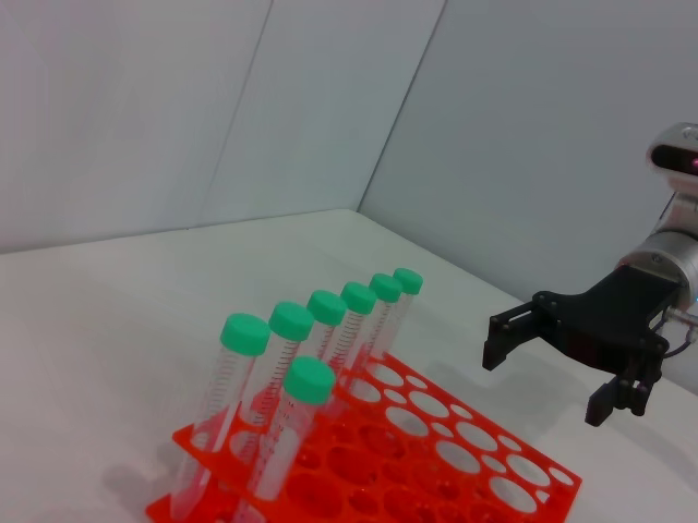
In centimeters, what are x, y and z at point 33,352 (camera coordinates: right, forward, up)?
(-19.1, 41.5, -5.5)

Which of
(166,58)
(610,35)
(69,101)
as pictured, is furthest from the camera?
(610,35)

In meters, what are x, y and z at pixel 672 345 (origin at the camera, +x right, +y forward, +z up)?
(0.436, 0.887, -0.108)

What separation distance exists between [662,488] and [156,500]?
1.499 ft

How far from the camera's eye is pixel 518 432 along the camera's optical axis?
22.71 inches

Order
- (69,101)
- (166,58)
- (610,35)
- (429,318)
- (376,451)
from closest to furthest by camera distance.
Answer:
(376,451) → (69,101) → (166,58) → (429,318) → (610,35)

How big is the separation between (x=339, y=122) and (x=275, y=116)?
0.15m

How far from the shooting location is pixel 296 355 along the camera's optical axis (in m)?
0.37

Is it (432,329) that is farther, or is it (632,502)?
(432,329)

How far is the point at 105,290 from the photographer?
0.52 metres

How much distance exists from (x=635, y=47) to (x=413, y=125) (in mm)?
310

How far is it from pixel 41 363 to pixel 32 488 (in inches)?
4.10

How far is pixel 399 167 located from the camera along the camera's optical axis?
1018 millimetres

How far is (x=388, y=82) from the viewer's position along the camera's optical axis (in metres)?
0.93

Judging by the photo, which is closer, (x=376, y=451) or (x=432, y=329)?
(x=376, y=451)

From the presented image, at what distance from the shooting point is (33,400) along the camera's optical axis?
0.38m

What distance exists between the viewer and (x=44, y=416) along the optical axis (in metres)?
0.37

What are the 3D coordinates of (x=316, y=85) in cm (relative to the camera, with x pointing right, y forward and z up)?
(-2.9, 76.8, 20.7)

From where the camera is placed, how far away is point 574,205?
3.003 ft

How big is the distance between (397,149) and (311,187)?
0.20 meters

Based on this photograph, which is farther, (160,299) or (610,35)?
(610,35)

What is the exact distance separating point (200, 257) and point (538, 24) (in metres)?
0.58

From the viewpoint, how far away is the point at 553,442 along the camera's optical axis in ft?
1.91
